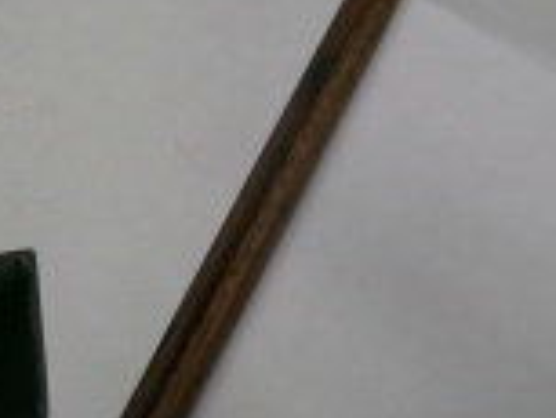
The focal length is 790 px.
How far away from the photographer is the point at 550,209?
167 mm

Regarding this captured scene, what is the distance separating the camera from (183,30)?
8.74 inches

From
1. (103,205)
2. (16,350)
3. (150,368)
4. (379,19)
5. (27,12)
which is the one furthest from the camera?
(27,12)

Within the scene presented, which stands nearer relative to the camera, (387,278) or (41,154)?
(387,278)

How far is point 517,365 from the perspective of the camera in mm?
145

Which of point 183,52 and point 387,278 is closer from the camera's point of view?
point 387,278

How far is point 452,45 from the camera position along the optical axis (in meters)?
0.20

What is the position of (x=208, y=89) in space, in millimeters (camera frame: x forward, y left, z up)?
(205, 17, 31)

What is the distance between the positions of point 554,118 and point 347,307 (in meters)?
0.07

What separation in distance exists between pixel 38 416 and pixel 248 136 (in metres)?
0.11

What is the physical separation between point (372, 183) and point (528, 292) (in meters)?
0.04

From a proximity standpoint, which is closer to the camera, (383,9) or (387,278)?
(387,278)

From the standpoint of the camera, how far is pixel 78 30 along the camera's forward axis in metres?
0.23

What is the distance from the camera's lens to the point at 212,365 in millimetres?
155

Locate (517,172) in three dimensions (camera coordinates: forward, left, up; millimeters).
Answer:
(175, -54, 8)

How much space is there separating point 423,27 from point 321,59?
0.098ft

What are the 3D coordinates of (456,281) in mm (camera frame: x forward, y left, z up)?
(159, -37, -15)

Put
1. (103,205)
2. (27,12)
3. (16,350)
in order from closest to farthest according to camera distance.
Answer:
1. (16,350)
2. (103,205)
3. (27,12)

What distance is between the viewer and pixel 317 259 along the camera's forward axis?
167 millimetres

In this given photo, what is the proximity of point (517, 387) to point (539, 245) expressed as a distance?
34 millimetres

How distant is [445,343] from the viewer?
0.15 metres

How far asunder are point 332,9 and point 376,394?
0.12 meters

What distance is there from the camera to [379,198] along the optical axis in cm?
17.6
